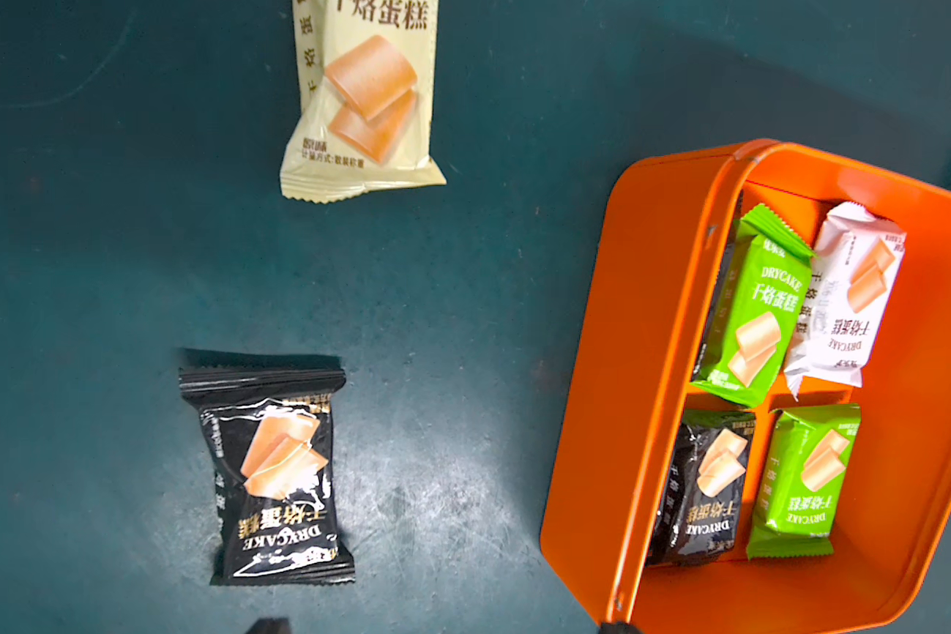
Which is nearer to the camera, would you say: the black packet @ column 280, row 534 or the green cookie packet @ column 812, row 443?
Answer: the black packet
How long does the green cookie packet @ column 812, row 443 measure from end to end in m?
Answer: I'd guess 0.079 meters.
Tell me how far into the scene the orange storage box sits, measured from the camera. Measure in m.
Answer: Depth: 0.236 meters.
